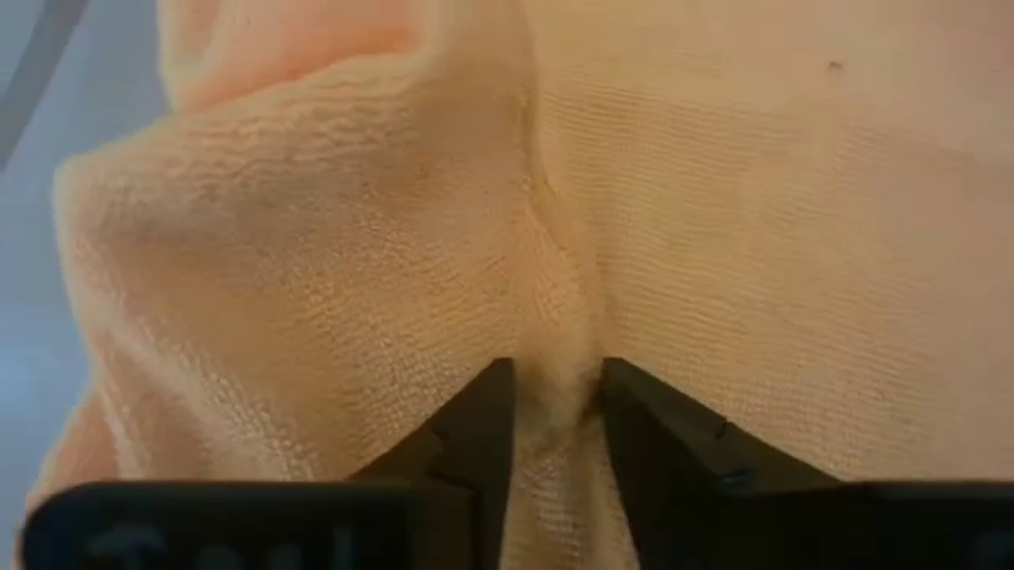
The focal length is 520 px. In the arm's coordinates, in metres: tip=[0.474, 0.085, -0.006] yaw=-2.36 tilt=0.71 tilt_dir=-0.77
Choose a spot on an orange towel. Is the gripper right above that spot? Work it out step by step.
Orange towel: pixel (552, 342)
Where the gripper would land: (559, 375)
Offset right in the image ≈ -0.002 m
Offset up in the image ≈ 0.006 m
Image right, in the arm's axes = (cos(yaw), sin(yaw)) = (cos(-2.36), sin(-2.36)) = (-0.710, -0.704)
Image up, in the arm's axes = (-sin(yaw), cos(yaw)) = (0.704, -0.710)
Move = offset right × image right + offset up × image up = -0.002 × (-0.710, -0.704) + 0.006 × (0.704, -0.710) = (0.006, -0.003) m
Target = tip + move = (0.474, 0.085) + (0.006, -0.003) = (0.480, 0.082) m
Distance to move = √(0.006² + (-0.003)²) = 0.007 m
Lined up (within 0.02 m)? 0.007 < 0.02, so yes
